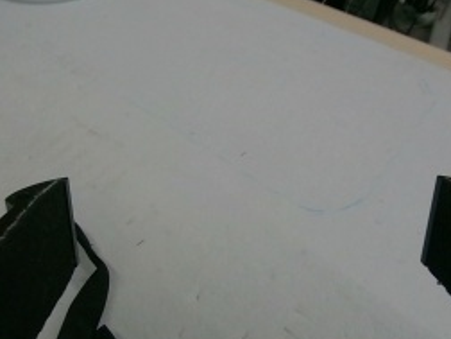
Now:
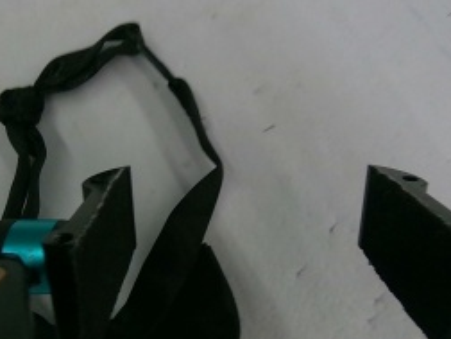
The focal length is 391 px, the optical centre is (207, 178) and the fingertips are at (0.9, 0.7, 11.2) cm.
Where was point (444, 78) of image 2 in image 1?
[248, 187]
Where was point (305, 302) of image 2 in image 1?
out of view
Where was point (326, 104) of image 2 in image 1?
[176, 220]
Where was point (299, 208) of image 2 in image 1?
[171, 288]
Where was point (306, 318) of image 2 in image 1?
out of view
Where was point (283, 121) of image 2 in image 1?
[149, 236]
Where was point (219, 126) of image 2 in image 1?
[104, 249]
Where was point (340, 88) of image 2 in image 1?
[184, 208]
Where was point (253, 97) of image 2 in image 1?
[126, 227]
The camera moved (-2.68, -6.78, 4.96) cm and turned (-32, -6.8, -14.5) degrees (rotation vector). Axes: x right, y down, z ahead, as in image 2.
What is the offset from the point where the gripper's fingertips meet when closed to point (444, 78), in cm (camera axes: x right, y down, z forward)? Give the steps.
In image 1: (248, 187)
Lens distortion: small
With the camera's turn undone = (248, 187) rotated by (32, 6.8, 14.5) degrees = (334, -34)
Shift in y = -34 − 78 = -112 px
Pixels from centre = -34 − 178 = -212 px
Depth = (focal length × move down − pixels from centre × move ahead) ÷ shift = (391 × (-6.78) − (-212) × 4.96) ÷ (-112) = (-2650.98 − (-1051.52)) ÷ (-112) = -1599.46 ÷ (-112) = 14.3 cm
Right of the camera = (x − centre x) × depth ÷ focal length = (444 − 207) × 14.3 ÷ 391 = 8.7 cm
Down from the camera = (y − centre y) × depth ÷ focal length = (78 − 178) × 14.3 ÷ 391 = -3.7 cm
From the fingertips = (right, down, depth) − fingertips = (8.7, -3.7, 14.3) − (0.9, 0.7, 11.2) = (7.8, -4.4, 3.1) cm
Between the fingers? no
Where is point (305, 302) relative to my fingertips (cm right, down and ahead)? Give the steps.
In image 1: out of view, so can't triangulate
Estimated depth ≈ 13.4 cm
Right of the camera = (x − centre x) × depth ÷ focal length = (305 − 207) × 13.4 ÷ 391 = 3.4 cm
Down from the camera = (y − centre y) × depth ÷ focal length = (302 − 178) × 13.4 ÷ 391 = 4.2 cm
From the fingertips = (right, down, depth) − fingertips = (3.4, 4.2, 13.4) − (0.9, 0.7, 11.2) = (2.5, 3.5, 2.2) cm
Between the fingers? no
